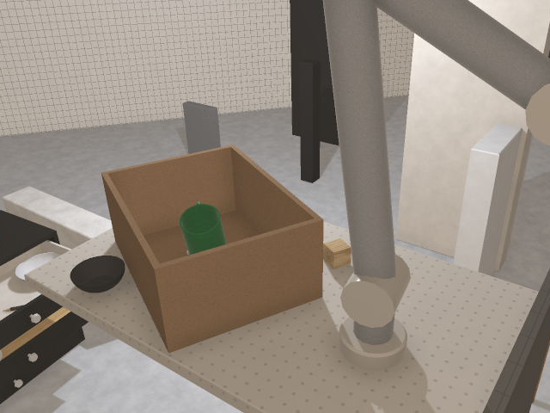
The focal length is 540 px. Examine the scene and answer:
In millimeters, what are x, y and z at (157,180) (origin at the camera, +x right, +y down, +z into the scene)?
(-257, -58, 1190)

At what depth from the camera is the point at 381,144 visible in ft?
2.341

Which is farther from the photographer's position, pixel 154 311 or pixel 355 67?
pixel 154 311

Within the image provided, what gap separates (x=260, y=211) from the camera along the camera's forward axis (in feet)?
3.831

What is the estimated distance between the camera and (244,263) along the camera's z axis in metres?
0.897

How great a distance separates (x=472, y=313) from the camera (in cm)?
96.1

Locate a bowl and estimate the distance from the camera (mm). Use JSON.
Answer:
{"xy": [98, 274], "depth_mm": 1098}

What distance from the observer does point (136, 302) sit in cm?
102.5

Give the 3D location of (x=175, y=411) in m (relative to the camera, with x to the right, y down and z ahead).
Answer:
(-0.342, 0.706, 1.864)

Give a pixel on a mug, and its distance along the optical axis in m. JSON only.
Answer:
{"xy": [200, 224], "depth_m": 1.129}

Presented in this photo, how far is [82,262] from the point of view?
1.086m

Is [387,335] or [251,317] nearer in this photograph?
[387,335]

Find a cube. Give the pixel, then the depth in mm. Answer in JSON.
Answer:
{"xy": [337, 253], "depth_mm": 1078}

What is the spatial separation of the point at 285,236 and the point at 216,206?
41.1 cm

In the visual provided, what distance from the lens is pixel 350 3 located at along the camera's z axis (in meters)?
0.632

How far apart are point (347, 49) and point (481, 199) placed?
1.573m

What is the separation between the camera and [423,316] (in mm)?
960

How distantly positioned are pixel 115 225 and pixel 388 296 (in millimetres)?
624

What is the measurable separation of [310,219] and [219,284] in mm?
192

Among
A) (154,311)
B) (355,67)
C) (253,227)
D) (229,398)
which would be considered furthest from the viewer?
(253,227)
